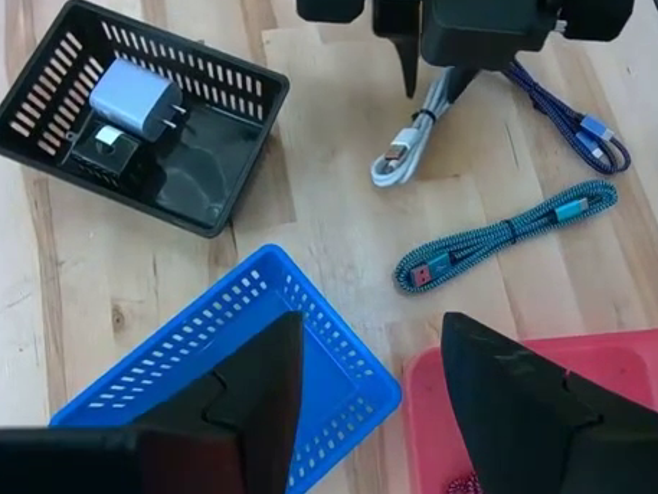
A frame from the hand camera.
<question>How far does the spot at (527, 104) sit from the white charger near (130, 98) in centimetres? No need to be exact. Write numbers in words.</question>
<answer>Twenty-eight centimetres.</answer>
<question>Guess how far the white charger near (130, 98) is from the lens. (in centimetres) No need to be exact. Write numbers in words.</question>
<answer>Thirty-one centimetres.</answer>
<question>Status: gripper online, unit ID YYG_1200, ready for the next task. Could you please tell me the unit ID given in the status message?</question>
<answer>YYG_1200</answer>
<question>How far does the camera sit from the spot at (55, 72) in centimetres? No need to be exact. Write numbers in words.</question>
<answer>Thirty centimetres.</answer>
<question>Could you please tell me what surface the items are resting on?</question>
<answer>A light wooden surface</answer>
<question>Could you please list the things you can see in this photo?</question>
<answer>Baskets, bundled cables, charger plugs, gripper parts</answer>
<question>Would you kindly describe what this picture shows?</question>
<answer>Black gripper parts are seen above a wooden surface with black, blue and pink containers, bundled cables and a couple of charger plugs.</answer>
